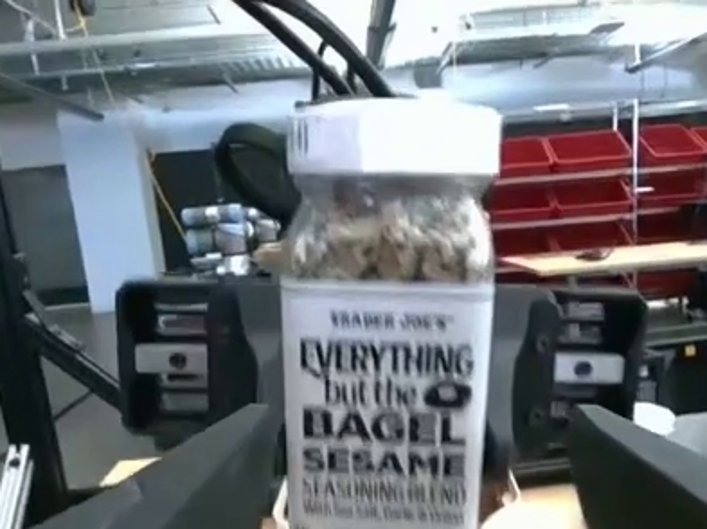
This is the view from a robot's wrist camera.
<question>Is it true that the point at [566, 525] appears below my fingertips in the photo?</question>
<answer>yes</answer>
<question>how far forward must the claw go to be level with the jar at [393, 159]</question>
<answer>0.5 in</answer>
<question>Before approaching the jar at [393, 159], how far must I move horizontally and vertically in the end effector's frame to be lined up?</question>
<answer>0.2 in to the left / 1.9 in up</answer>
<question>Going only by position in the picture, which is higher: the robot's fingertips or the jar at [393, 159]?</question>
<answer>the jar at [393, 159]</answer>
